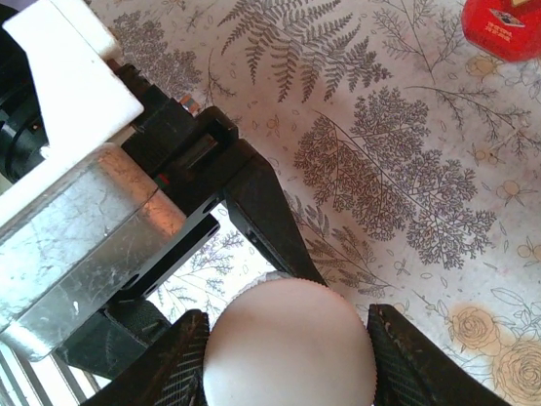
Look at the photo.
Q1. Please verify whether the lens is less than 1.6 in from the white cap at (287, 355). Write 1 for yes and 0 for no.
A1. 0

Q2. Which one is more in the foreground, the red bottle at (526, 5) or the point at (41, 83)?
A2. The point at (41, 83)

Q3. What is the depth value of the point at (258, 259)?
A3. 11.7 in

